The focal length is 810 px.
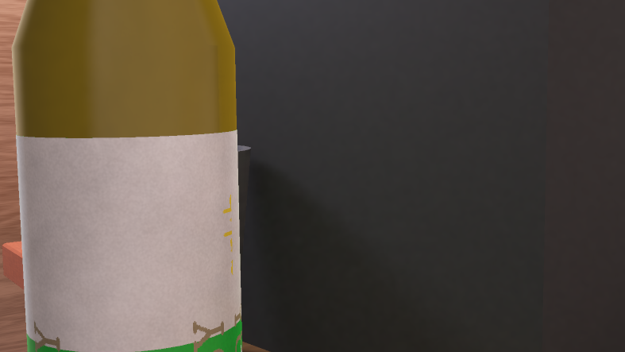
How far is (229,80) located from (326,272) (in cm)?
15.6

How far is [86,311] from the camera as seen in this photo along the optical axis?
8.01 inches

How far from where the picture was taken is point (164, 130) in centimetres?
20.2

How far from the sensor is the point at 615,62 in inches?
11.64

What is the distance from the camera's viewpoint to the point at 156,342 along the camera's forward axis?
20.6 centimetres

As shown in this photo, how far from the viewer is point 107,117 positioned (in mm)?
198

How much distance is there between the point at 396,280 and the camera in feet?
1.065

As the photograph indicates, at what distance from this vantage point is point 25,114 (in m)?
0.207

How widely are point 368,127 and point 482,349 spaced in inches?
3.86

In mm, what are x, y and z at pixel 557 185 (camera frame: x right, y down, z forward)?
(83, 3, 275)

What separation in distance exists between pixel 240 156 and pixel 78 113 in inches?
6.22

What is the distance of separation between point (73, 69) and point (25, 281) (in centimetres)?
6.1

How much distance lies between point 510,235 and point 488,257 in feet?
0.042

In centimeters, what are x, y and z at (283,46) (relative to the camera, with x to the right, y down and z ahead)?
(-1.3, -5.8, 36.5)

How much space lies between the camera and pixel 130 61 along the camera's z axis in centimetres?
19.7

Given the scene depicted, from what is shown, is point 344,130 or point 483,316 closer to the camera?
point 483,316

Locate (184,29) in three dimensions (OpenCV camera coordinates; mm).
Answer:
(-32, -37, 204)

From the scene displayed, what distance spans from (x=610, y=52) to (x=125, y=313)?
0.641ft

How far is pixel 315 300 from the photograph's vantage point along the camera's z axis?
0.363 metres
